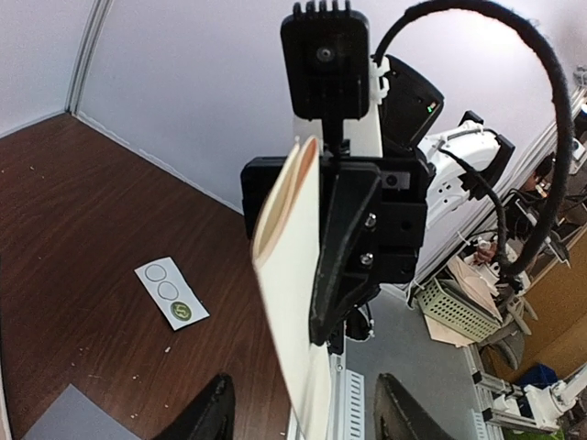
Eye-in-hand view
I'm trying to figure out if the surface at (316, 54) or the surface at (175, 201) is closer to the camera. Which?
I'd say the surface at (316, 54).
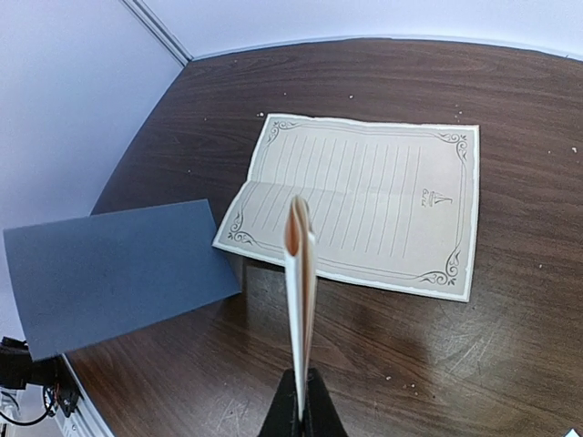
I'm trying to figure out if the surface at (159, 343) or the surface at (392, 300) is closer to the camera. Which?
I'd say the surface at (392, 300).
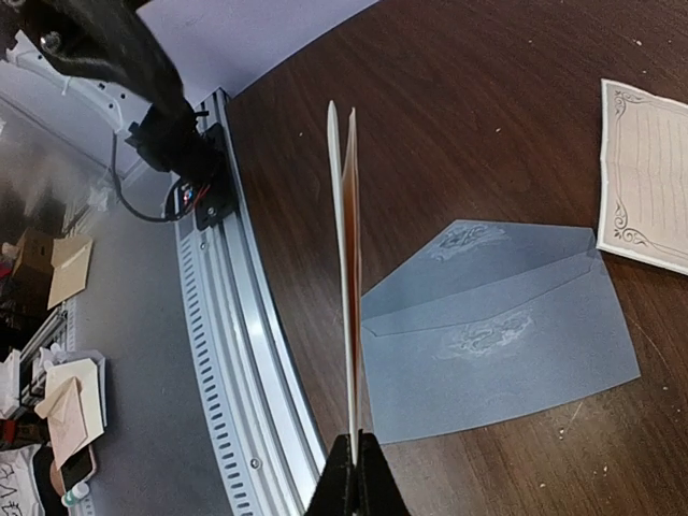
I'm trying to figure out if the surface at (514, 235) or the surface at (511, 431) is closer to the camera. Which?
I'd say the surface at (511, 431).
